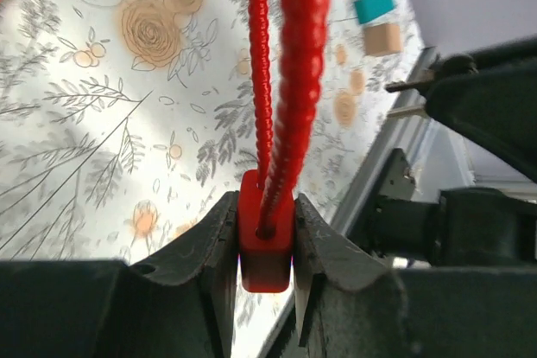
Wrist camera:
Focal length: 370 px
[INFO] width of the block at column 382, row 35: 1.6 inches
